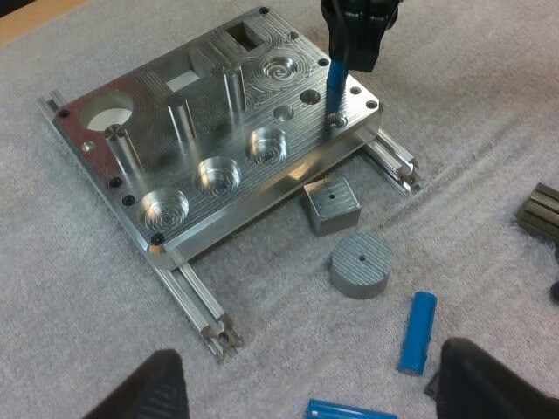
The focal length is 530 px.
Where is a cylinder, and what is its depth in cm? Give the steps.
Position in the image: (422, 316)
Edge pixels: (410, 374), (428, 293)
Span in the image = sqrt((428 - 410)^2 + (374 - 293)^2) = 83 px
True span ≈ 6.7 cm
Depth = focal length * true span / span in the image = 530 * 6.7 / 83 = 42.8 cm
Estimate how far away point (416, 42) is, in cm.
59.8
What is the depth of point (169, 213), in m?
0.43
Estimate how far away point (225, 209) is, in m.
0.43
